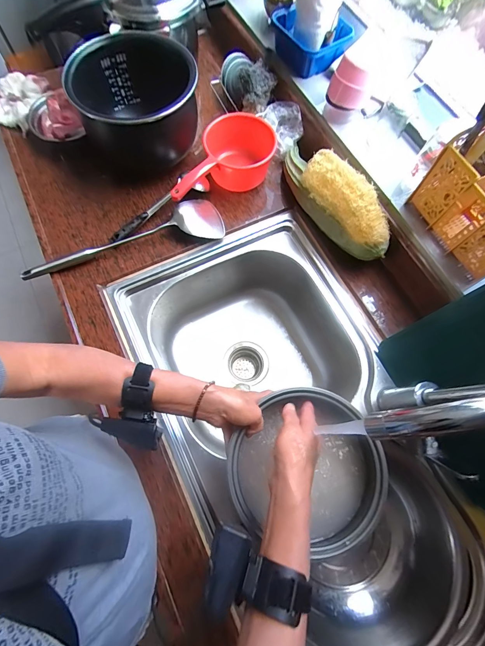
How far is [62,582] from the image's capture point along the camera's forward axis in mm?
231

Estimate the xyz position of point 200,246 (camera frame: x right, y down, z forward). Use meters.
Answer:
(-0.086, -0.152, 0.607)

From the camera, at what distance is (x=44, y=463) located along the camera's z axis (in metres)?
0.239

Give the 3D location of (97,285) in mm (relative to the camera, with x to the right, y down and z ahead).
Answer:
(-272, -69, 559)

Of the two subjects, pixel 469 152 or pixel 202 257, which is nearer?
pixel 469 152

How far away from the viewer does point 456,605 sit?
0.447m

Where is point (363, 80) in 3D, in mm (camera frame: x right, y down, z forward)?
(215, -432, 561)

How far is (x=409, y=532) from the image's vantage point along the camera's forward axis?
48.1 cm

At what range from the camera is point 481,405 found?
22.0 cm

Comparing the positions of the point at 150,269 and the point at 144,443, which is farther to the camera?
the point at 150,269

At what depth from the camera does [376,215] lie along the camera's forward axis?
1.717 feet

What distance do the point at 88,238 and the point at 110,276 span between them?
0.325ft

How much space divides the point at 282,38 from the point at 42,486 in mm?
873

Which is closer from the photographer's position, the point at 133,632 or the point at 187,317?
the point at 133,632

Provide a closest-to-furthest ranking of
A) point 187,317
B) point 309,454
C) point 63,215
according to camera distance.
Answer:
point 309,454 → point 63,215 → point 187,317

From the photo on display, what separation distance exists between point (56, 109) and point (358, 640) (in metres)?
1.109

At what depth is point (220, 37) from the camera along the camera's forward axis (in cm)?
76.2

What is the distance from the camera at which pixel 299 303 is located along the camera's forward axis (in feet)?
2.407

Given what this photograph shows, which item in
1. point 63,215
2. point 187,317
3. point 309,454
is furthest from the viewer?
point 187,317

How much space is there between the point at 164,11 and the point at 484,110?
0.594m

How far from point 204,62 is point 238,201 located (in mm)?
465

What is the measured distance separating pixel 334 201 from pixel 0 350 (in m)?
0.526

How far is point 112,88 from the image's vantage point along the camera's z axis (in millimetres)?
634
